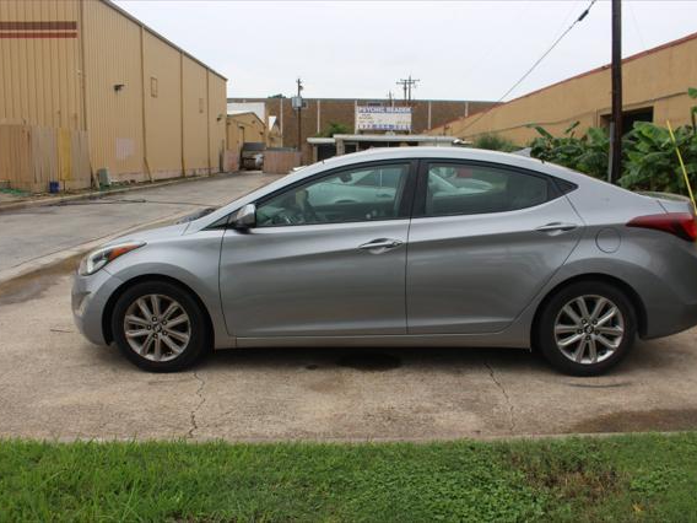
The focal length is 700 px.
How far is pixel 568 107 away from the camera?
1180 inches

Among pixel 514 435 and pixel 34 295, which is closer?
pixel 514 435

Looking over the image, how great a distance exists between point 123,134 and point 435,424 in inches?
1101

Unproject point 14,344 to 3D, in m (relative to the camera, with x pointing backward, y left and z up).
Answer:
(-5.93, 2.81, -0.70)

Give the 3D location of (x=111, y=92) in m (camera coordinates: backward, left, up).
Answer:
(-28.04, 9.45, 6.72)

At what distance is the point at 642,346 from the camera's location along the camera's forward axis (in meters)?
5.84

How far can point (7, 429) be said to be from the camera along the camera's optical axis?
4131mm

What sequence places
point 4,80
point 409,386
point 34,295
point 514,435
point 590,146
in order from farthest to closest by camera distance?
point 4,80
point 590,146
point 34,295
point 409,386
point 514,435

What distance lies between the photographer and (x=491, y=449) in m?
3.55

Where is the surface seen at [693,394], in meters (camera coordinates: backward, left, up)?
(-4.79, -2.37, -0.91)

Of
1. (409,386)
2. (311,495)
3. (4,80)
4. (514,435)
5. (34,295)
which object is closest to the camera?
(311,495)

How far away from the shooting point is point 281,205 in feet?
16.9

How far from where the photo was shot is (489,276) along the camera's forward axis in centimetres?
495

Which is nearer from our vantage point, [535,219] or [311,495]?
[311,495]

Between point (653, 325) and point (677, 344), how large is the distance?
1181mm

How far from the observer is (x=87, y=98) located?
2557 centimetres

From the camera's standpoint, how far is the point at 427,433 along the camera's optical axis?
13.4 ft

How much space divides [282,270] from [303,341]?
0.54m

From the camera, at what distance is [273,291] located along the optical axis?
500 centimetres

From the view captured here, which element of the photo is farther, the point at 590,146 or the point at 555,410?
the point at 590,146

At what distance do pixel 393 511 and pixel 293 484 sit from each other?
1.60 feet

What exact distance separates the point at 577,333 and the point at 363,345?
1.53 metres

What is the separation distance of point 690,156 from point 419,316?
1148cm
